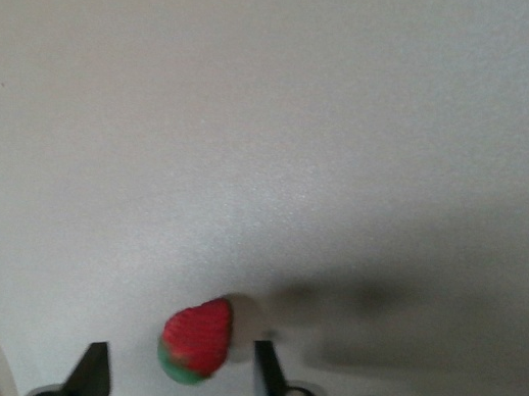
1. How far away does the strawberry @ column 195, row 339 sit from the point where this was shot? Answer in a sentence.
The depth is 15 cm.
